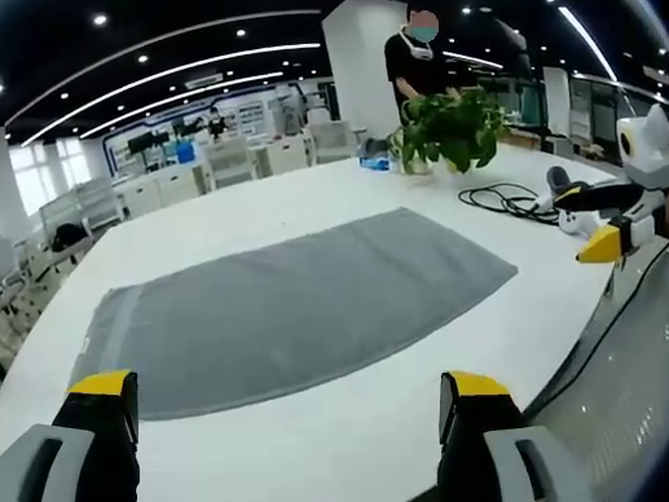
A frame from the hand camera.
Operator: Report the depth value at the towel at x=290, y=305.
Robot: 375 millimeters
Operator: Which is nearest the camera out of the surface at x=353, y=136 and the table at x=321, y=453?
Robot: The table at x=321, y=453
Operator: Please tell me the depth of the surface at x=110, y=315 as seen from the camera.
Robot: 369 millimeters
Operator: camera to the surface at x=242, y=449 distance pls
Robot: 188 millimeters
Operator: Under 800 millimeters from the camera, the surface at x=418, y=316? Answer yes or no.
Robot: Yes
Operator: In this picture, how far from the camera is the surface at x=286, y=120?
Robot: 3276 millimeters
